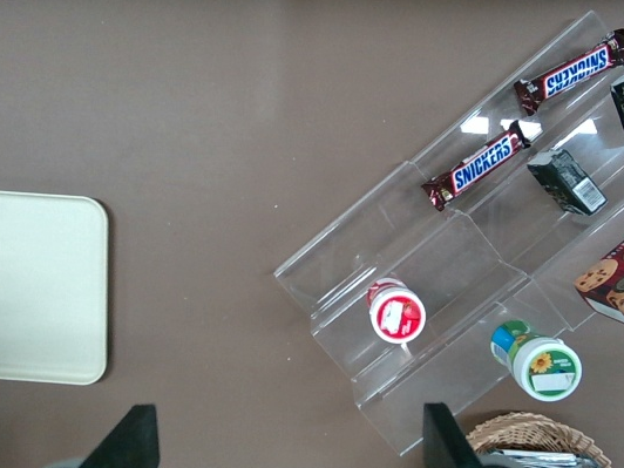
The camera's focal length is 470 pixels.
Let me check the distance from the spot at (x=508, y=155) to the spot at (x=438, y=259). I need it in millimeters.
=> Around 157 mm, point to point.
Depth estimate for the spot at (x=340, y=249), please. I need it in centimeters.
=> I'd say 60.6 cm.
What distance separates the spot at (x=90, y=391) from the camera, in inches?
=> Around 25.6 in.
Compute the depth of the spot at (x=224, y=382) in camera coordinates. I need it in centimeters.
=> Roughly 63.6 cm from the viewpoint.
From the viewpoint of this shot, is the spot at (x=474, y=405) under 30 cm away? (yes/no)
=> No
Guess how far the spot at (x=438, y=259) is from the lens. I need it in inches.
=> It's about 23.6 in away.
